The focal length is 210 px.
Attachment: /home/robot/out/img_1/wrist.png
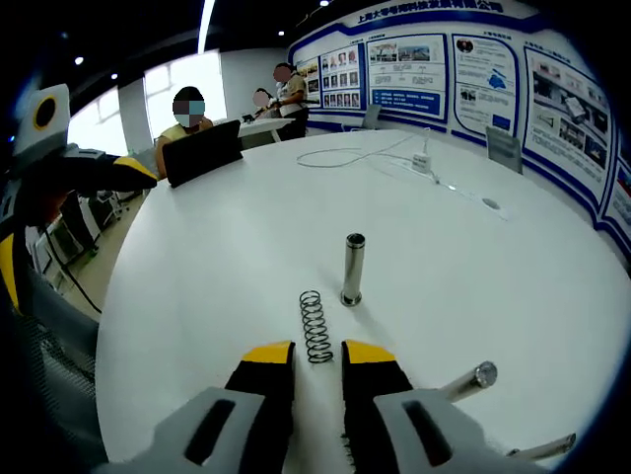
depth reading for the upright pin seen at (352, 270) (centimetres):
13.1
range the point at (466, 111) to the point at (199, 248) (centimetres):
228.4
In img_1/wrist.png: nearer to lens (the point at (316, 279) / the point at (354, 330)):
point at (354, 330)
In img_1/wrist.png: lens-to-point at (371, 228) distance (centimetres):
23.1
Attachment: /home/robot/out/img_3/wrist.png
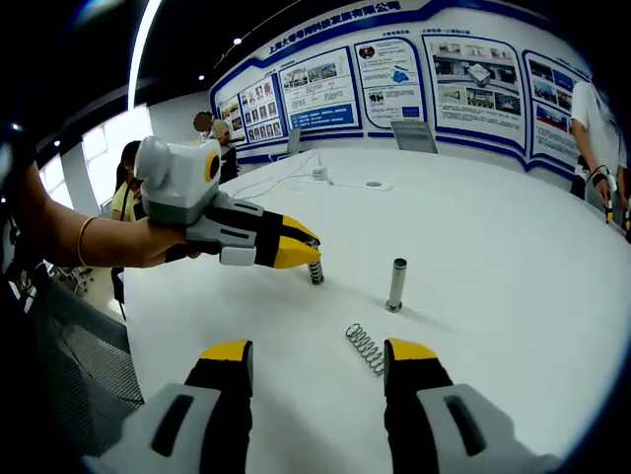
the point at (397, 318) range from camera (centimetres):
18.3
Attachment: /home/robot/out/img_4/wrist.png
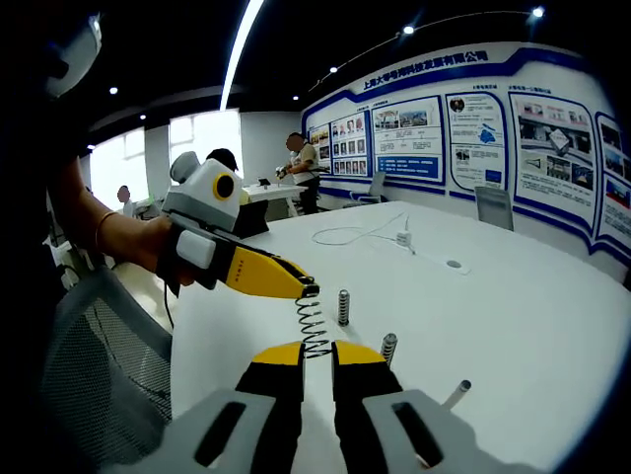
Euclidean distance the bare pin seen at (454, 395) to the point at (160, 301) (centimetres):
232.8
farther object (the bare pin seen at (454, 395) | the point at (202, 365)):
point at (202, 365)
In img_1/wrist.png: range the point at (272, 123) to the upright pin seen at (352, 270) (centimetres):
213.2
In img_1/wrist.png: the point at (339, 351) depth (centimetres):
12.3
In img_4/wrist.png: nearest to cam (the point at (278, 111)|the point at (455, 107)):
point at (455, 107)
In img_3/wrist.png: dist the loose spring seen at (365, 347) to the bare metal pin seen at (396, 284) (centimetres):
6.2
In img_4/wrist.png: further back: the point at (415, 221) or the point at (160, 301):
point at (160, 301)
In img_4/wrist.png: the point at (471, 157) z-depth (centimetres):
156.4
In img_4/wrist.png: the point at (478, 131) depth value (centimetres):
136.5
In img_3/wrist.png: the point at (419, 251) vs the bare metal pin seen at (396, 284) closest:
bare metal pin seen at (396, 284)
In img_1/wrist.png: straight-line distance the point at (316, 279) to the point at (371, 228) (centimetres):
9.5
